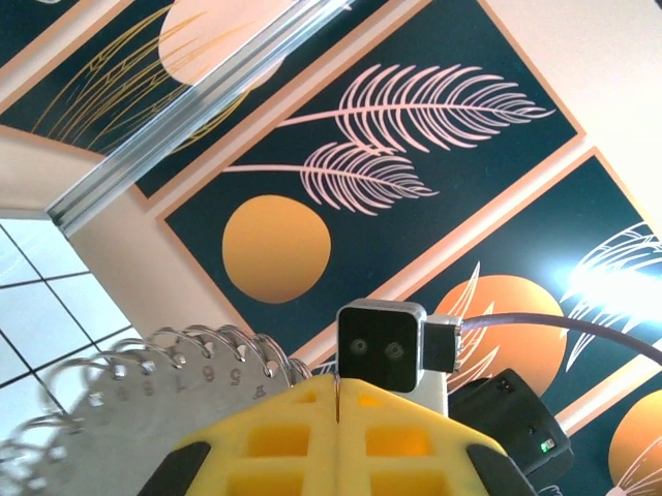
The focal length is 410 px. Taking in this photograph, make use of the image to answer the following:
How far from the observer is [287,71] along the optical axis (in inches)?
25.82

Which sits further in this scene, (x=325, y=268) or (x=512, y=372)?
(x=325, y=268)

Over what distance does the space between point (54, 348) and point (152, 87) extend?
35.7 cm

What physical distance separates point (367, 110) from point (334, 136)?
0.223ft

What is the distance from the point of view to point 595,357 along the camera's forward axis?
66.6 cm

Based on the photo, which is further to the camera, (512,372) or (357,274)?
(357,274)

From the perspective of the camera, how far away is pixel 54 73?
1.390ft

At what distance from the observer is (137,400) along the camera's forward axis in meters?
0.10

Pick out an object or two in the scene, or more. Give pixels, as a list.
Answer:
- keyring (156, 393)

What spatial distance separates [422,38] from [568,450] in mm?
603

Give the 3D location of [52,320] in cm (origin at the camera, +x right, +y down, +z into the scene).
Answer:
(-32.3, 8.2, 47.3)

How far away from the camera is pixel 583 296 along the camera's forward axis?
66.1cm

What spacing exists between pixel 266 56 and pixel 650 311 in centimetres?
73.9

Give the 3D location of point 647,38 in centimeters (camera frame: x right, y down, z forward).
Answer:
(49.3, -32.8, 62.9)

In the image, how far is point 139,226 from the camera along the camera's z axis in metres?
0.68

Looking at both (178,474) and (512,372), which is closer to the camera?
(178,474)

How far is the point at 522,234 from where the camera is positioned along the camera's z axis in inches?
25.91

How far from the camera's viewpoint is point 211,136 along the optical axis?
2.187 feet
